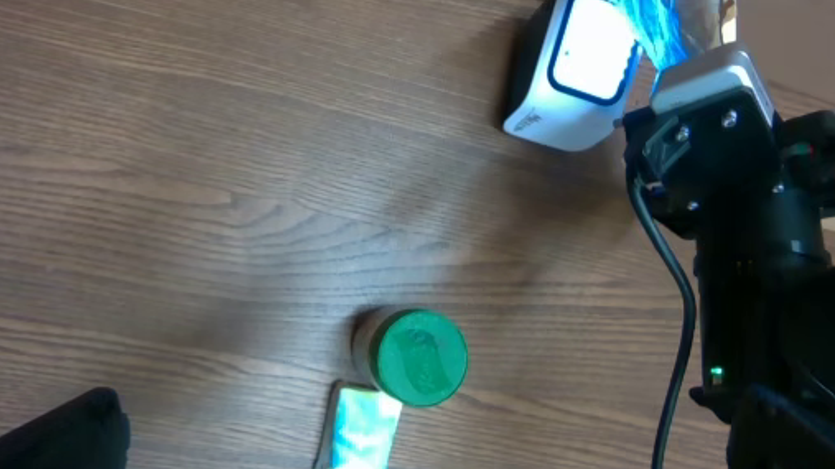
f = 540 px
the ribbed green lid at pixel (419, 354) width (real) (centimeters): 6.7
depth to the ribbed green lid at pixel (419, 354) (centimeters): 36.6
